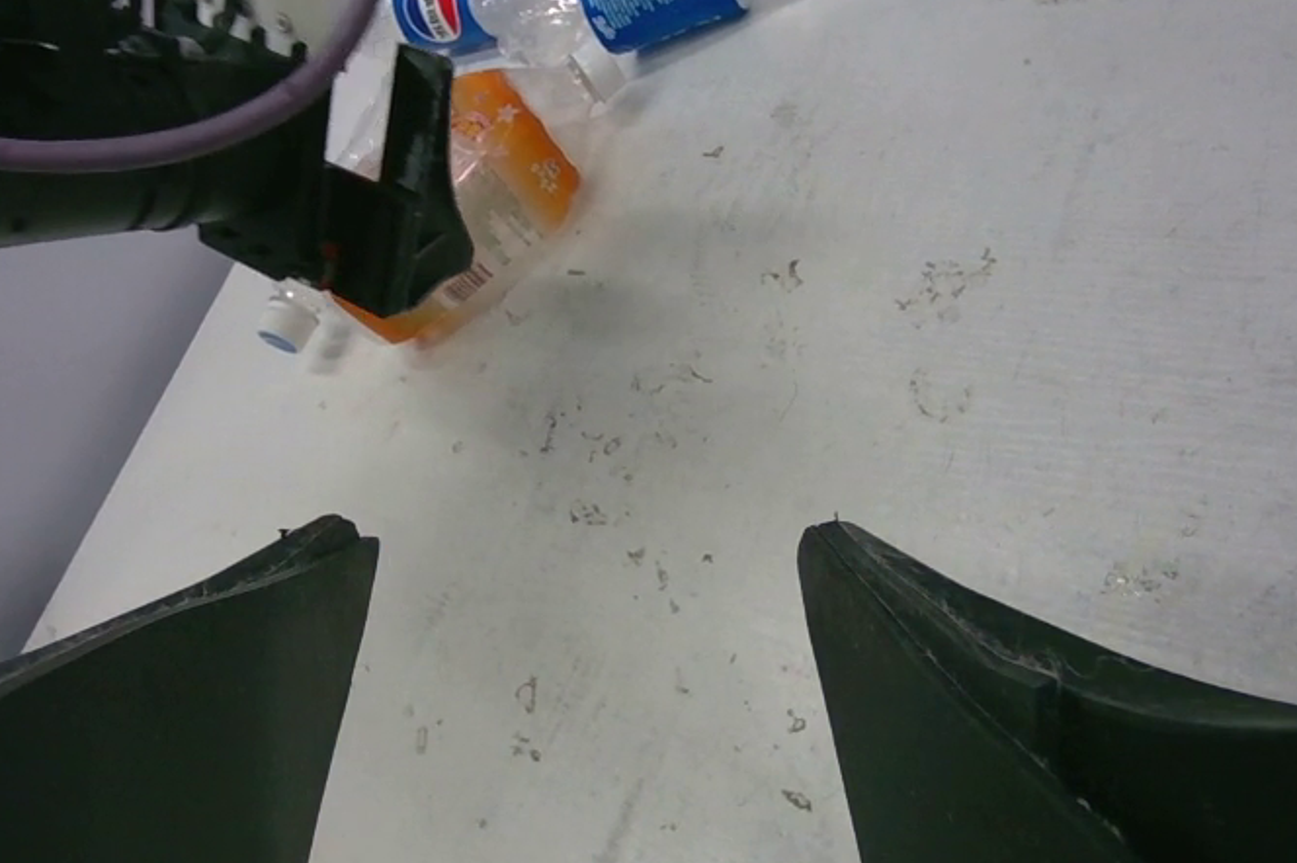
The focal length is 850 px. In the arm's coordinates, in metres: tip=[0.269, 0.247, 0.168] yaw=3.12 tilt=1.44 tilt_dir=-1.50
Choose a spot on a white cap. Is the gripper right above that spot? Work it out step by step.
White cap: at (592, 61)
Where the gripper would land: (889, 708)
Offset right in the image ≈ -0.084 m
Offset up in the image ≈ 0.336 m
Image right, in the arm's axes = (cos(yaw), sin(yaw)) = (cos(3.12), sin(3.12)) = (-1.000, 0.022)
Image up, in the arm's axes = (-sin(yaw), cos(yaw)) = (-0.022, -1.000)
Move = offset right × image right + offset up × image up = -0.084 × (-1.000, 0.022) + 0.336 × (-0.022, -1.000) = (0.077, -0.338) m
New position = tip + move = (0.269, 0.247) + (0.077, -0.338) = (0.346, -0.091) m
Distance to move = √(0.077² + (-0.338)²) = 0.347 m
Lined up (within 0.02 m)? 0.347 ≥ 0.02, so no
